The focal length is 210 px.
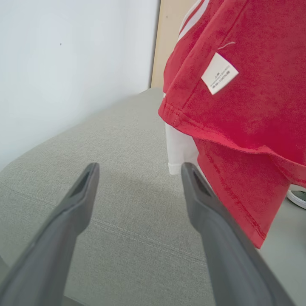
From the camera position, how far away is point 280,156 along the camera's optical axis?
0.192 metres

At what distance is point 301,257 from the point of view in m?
0.701

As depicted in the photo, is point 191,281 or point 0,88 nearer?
point 191,281

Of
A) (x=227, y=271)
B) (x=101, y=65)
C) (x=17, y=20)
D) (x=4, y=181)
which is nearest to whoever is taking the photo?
(x=227, y=271)

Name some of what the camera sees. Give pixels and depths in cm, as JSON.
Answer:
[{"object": "seat", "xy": [105, 199], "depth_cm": 35.1}, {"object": "hanging shirt", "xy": [262, 84], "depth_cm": 18.9}]

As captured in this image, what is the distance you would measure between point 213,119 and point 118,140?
1.104ft

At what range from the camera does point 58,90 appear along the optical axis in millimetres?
653

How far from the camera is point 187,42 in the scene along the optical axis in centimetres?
23.3

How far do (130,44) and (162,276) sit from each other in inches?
41.00

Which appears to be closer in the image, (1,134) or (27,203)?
(27,203)

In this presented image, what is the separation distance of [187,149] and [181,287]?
222 millimetres

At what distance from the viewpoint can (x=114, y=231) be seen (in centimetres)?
32.3

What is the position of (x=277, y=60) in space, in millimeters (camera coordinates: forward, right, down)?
(183, 107, -79)

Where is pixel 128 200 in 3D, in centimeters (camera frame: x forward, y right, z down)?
(35.4, -4.2, 8.3)

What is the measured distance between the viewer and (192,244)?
0.313m

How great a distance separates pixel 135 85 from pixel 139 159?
870 millimetres

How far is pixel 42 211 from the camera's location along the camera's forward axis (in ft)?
1.119

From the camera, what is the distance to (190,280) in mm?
298
